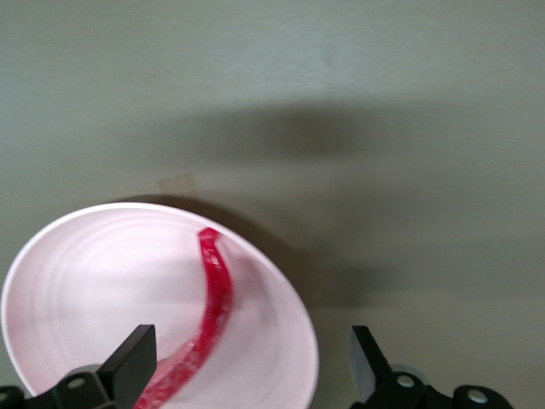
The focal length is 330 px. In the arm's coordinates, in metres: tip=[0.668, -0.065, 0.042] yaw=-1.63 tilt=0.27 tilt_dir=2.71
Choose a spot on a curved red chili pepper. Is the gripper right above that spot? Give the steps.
Curved red chili pepper: at (214, 315)
Going straight down, the gripper lands at: (263, 290)
Gap right in the picture ≈ -0.033 m
Gap up in the picture ≈ -0.019 m
Picture right, in the arm's axes = (cos(yaw), sin(yaw)) = (cos(-1.63), sin(-1.63)) = (-0.059, -0.998)
Picture up, in the arm's axes = (-sin(yaw), cos(yaw)) = (0.998, -0.059)
Move = gap right × picture right + gap up × picture up = -0.033 × (-0.059, -0.998) + (-0.019) × (0.998, -0.059) = (-0.017, 0.034) m
New position = tip + move = (0.668, -0.065) + (-0.017, 0.034) = (0.651, -0.031) m
Distance to move = √((-0.017)² + 0.034²) = 0.038 m
Lined up (within 0.02 m)? 0.038 ≥ 0.02, so no
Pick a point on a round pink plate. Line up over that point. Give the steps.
Round pink plate: at (77, 281)
Going straight down, the gripper lands at: (263, 290)
Gap right in the picture ≈ -0.122 m
Gap up in the picture ≈ 0.001 m
Picture right, in the arm's axes = (cos(yaw), sin(yaw)) = (cos(-1.63), sin(-1.63)) = (-0.059, -0.998)
Picture up, in the arm's axes = (-sin(yaw), cos(yaw)) = (0.998, -0.059)
Move = gap right × picture right + gap up × picture up = -0.122 × (-0.059, -0.998) + 0.001 × (0.998, -0.059) = (0.008, 0.122) m
New position = tip + move = (0.668, -0.065) + (0.008, 0.122) = (0.676, 0.057) m
Distance to move = √(0.008² + 0.122²) = 0.122 m
Lined up to begin with (within 0.02 m)? 0.122 ≥ 0.02, so no
